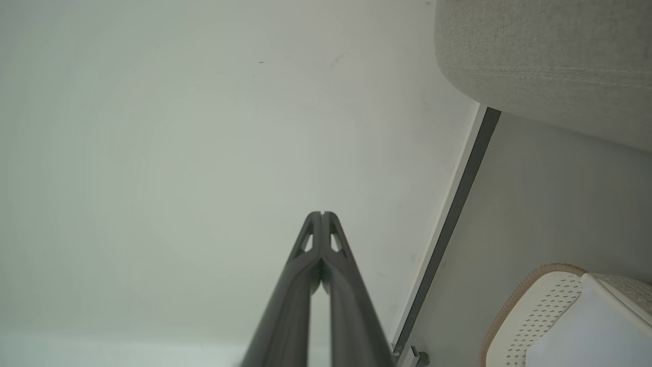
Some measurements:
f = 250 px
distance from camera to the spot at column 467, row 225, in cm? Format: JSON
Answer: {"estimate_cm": 73.6}
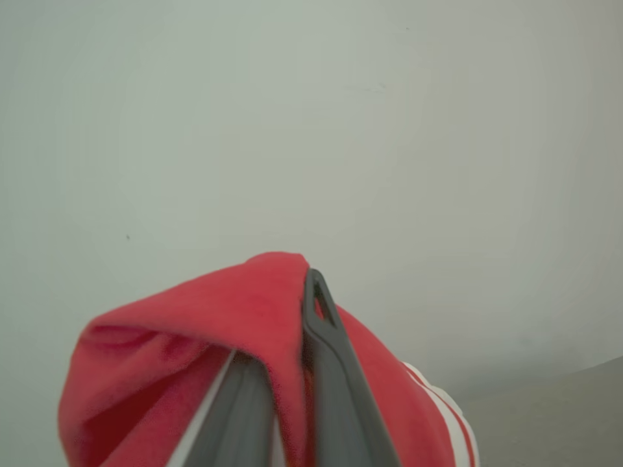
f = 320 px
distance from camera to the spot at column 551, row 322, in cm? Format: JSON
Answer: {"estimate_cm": 70.4}
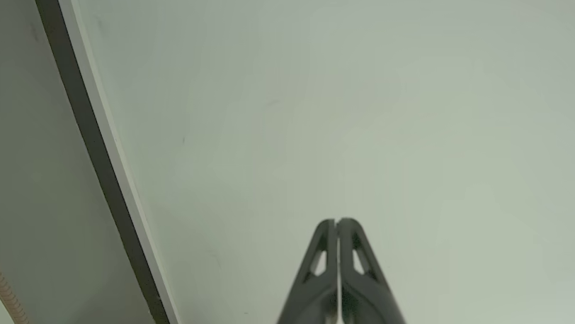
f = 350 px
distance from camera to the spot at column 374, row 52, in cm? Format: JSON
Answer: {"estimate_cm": 58.3}
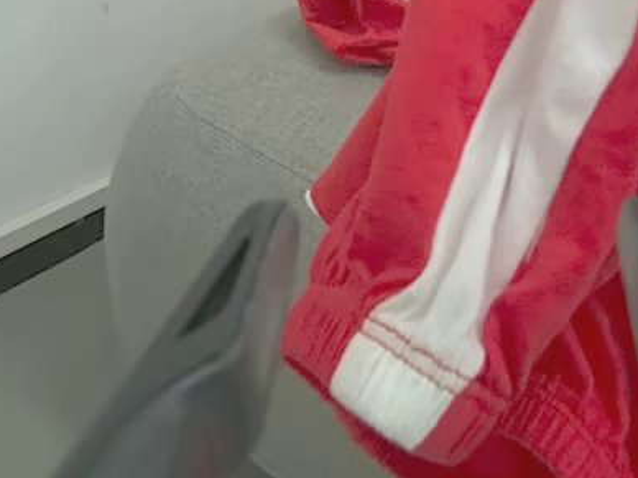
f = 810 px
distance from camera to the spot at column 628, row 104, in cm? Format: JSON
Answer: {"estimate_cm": 14.3}
